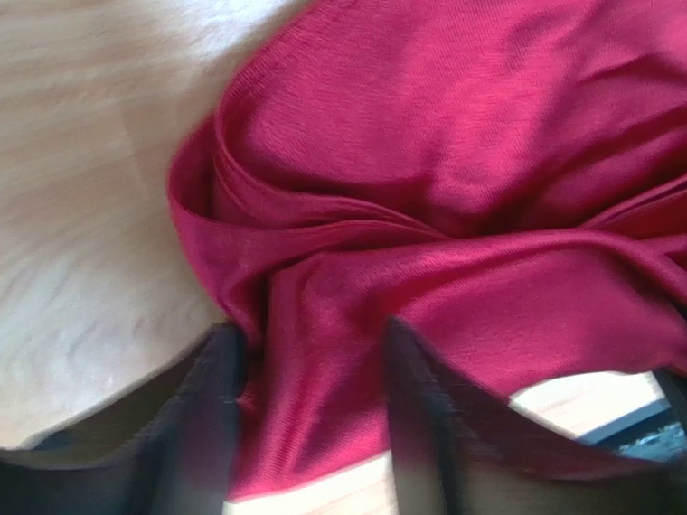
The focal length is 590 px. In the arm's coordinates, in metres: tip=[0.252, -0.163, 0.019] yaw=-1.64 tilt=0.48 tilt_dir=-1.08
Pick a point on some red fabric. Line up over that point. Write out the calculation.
Red fabric: pixel (518, 151)
Going straight down, the gripper lands at: (312, 329)
Offset right in the image ≈ 0.060 m
Offset up in the image ≈ 0.036 m
Image right, in the arm's axes = (cos(yaw), sin(yaw)) = (cos(-1.64), sin(-1.64)) = (-0.069, -0.998)
Image up, in the arm's axes = (-sin(yaw), cos(yaw)) = (0.998, -0.069)
Move = offset right × image right + offset up × image up = 0.060 × (-0.069, -0.998) + 0.036 × (0.998, -0.069) = (0.032, -0.062) m
Goal = tip + move = (0.252, -0.163) + (0.032, -0.062) = (0.284, -0.225) m
Distance to move = √(0.032² + (-0.062)²) = 0.070 m
Lined up to begin with (within 0.02 m)? 0.070 ≥ 0.02, so no
